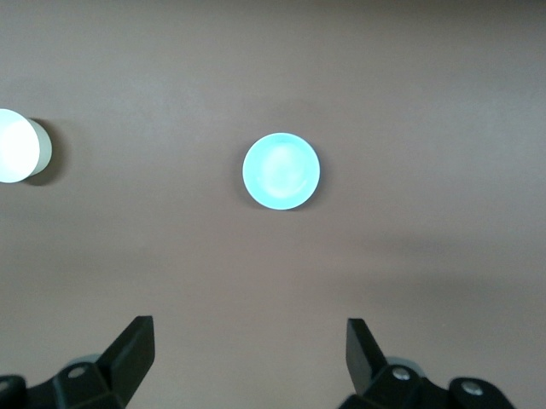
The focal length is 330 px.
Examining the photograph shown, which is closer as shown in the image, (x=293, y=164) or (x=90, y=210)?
(x=293, y=164)

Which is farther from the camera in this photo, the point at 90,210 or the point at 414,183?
the point at 90,210

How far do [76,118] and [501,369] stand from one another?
87.0 cm

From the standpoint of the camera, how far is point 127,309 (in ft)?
1.992

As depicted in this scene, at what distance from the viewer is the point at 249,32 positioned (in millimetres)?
533

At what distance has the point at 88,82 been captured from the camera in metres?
0.560

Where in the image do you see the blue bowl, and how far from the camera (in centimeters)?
[281, 171], 55.3 centimeters

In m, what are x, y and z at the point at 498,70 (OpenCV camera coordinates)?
(0.353, -0.214, 0.516)

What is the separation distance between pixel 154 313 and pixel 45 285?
21.5cm

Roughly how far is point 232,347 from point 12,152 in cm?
51.6

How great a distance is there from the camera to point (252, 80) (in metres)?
0.544

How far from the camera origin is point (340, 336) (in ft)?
1.930

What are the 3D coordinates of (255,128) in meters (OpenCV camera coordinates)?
(-0.033, -0.131, 0.555)

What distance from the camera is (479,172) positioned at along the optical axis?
540 mm

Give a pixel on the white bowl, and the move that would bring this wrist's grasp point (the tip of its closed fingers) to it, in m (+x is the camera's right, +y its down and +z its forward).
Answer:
(19,146), offset (-0.423, -0.161, 0.391)

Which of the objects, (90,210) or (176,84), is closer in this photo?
(176,84)

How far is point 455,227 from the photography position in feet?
1.817

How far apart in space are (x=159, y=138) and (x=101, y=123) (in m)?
0.106

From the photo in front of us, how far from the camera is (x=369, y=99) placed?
0.536m
